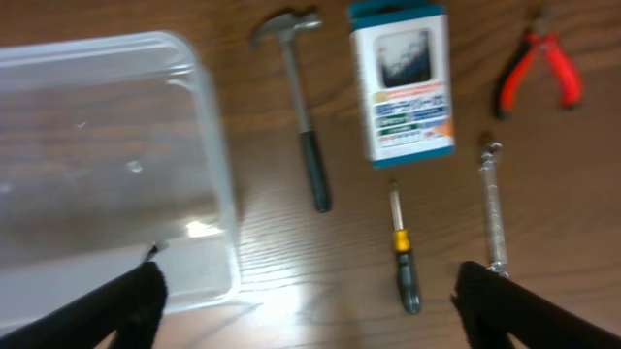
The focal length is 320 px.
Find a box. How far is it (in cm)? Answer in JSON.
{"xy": [400, 28], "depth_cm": 26.5}
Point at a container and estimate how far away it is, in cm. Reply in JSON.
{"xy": [114, 177], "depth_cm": 29.5}
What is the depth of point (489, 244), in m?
0.346
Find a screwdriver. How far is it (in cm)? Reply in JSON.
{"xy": [406, 269], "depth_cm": 32.6}
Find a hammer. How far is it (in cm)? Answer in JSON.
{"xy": [283, 24], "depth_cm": 26.5}
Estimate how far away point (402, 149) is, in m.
0.290
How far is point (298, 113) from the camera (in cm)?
29.0
